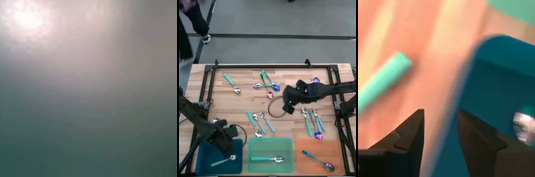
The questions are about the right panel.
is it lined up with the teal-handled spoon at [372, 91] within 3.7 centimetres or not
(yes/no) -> No
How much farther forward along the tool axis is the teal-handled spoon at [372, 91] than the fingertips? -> 68 millimetres
